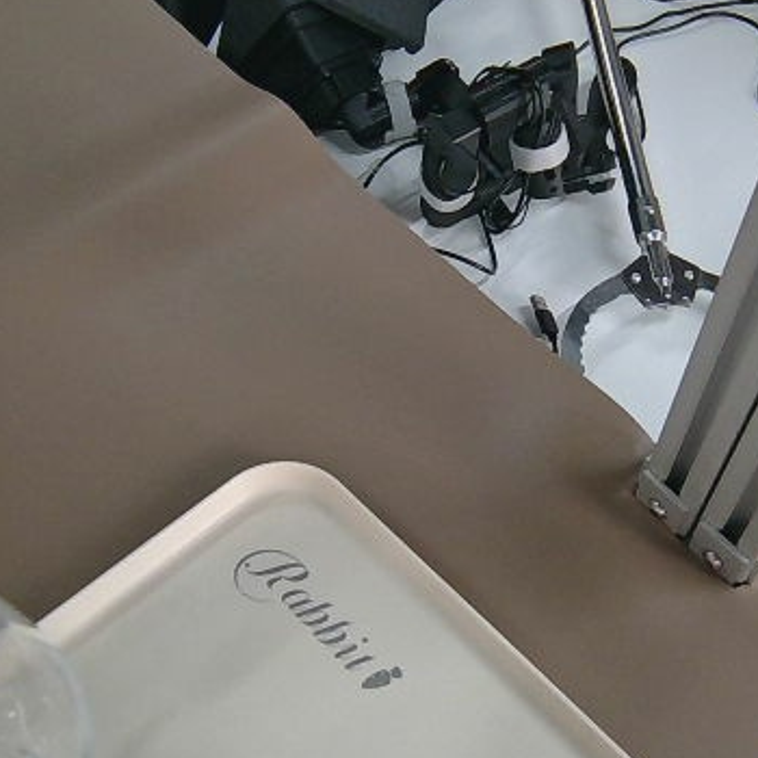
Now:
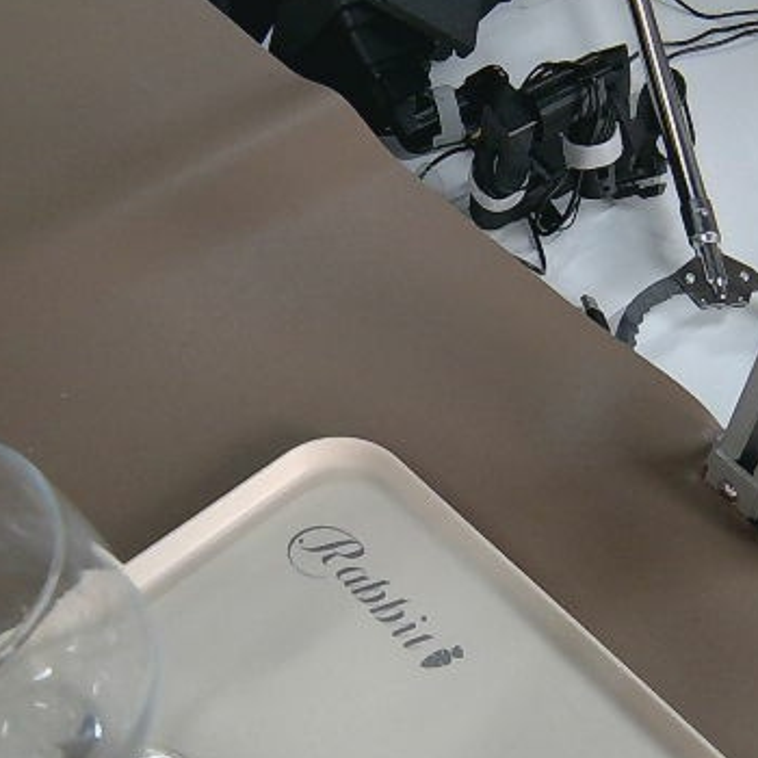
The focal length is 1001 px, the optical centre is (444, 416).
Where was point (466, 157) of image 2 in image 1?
[417, 153]
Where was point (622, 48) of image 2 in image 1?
[568, 45]
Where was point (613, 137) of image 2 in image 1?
[559, 139]
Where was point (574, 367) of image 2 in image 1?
[514, 384]
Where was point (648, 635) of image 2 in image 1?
[578, 652]
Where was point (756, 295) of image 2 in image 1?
[700, 293]
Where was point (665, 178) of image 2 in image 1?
[615, 173]
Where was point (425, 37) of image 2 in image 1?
[374, 35]
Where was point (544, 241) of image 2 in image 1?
[495, 239]
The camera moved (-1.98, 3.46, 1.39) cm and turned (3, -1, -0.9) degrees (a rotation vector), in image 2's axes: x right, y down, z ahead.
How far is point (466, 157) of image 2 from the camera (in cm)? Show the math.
In image 1: (417, 153)
Lens distortion: small
Corrected for the turn = (417, 153) rotated by (-3, 1, 0.9) degrees = (438, 208)
Disparity in y = 208 - 157 = 51 px
Pixels from centre = 208 - 416 = -208 px
Depth = (focal length * move down - pixels from centre * move ahead) / disparity = (1001 * 3.46 - (-208) * 1.39) / 51 = (3463.46 - (-289.12)) / 51 = 3752.58 / 51 = 73.6 cm
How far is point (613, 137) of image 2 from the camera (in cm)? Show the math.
In image 1: (559, 139)
Lens distortion: small
Corrected for the turn = (559, 139) rotated by (-3, 1, 0.9) degrees = (579, 196)
Disparity in y = 196 - 137 = 59 px
Pixels from centre = 196 - 416 = -220 px
Depth = (focal length * move down - pixels from centre * move ahead) / disparity = (1001 * 3.46 - (-220) * 1.39) / 59 = (3463.46 - (-305.8)) / 59 = 3769.26 / 59 = 63.9 cm
